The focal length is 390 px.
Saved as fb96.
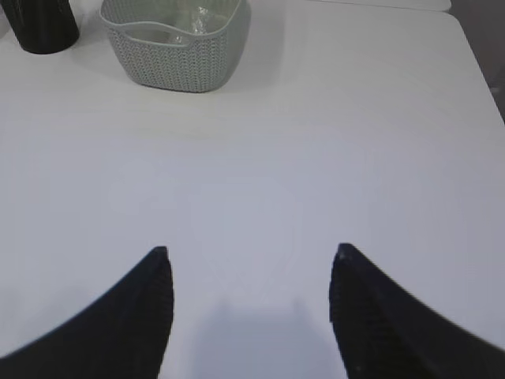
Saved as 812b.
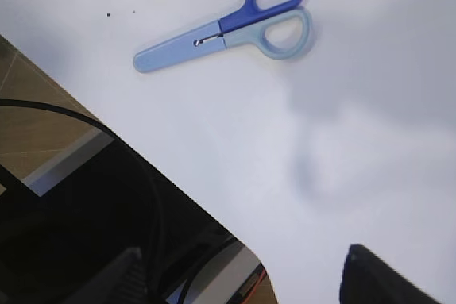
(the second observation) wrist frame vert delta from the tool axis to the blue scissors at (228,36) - Up: 2.0 inches
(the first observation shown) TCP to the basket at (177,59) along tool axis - 14.0 inches
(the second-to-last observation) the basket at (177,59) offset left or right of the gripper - Left: 2.9 inches
